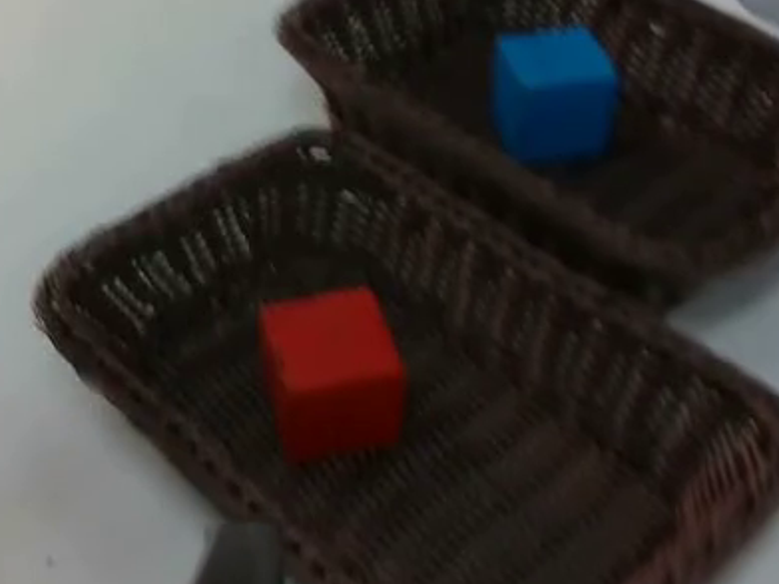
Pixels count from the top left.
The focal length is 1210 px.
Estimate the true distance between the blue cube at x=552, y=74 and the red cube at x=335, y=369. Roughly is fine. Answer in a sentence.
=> The distance is about 23 cm.
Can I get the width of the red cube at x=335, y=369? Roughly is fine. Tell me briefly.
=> Something like 6 cm.
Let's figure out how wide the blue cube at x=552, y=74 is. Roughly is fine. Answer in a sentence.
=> I'd estimate 7 cm.
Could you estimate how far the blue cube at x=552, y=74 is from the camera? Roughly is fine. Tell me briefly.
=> Roughly 63 cm.
